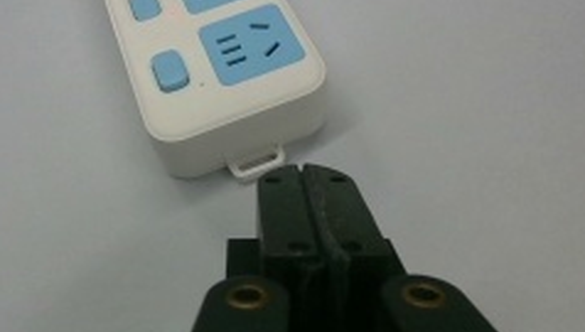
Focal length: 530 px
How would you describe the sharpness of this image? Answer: The image is somewhat soft and lacks fine detail.
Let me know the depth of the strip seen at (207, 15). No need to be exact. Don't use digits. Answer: Twenty-two centimetres
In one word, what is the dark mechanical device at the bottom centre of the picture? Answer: Gripper
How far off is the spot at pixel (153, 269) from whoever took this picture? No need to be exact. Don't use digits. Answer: Nineteen centimetres
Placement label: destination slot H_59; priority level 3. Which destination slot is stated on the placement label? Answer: The stated destination slot is H_59.
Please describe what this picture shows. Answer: A black gripper with its jaws together points towards a white power strip with blue switches and socket panels on a pale grey surface.
